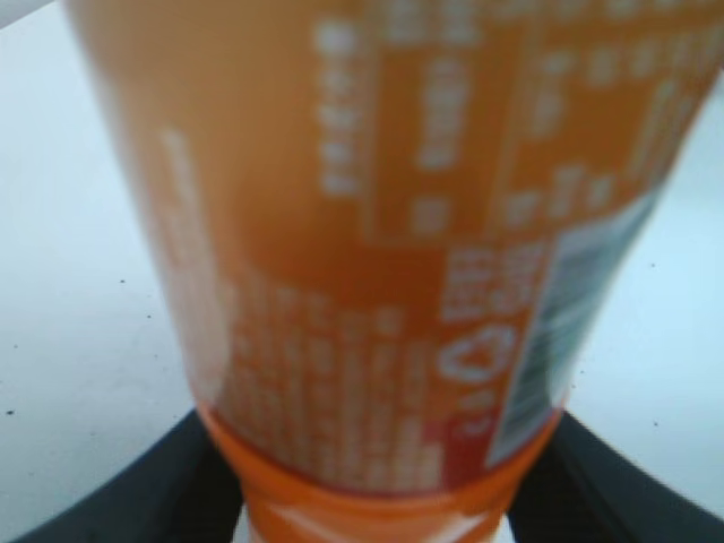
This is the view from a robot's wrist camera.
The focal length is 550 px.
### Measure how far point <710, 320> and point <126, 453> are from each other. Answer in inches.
I'd say 9in.

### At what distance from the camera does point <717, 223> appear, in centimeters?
Looks like 26cm.

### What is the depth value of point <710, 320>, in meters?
That's 0.22m.

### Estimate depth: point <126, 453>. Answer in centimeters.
About 18cm.

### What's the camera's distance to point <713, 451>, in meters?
Its depth is about 0.18m.

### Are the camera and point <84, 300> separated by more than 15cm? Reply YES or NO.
YES.

